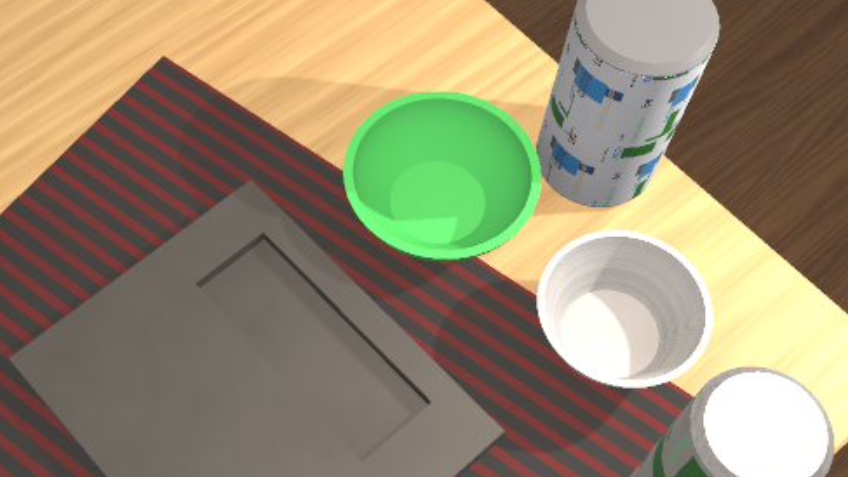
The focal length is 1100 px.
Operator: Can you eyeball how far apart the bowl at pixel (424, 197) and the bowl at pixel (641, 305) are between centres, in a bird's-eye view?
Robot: 4.6 inches
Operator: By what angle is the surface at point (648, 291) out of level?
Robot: 64 degrees
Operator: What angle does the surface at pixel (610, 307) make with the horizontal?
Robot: 0 degrees
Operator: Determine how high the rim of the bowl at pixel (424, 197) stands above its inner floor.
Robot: 1.2 inches
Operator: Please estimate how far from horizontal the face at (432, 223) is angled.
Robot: 0 degrees
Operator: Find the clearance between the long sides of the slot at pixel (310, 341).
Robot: 1.8 inches
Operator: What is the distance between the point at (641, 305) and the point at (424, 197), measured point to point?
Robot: 5.1 inches
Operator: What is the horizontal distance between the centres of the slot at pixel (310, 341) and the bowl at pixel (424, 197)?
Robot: 4.3 inches
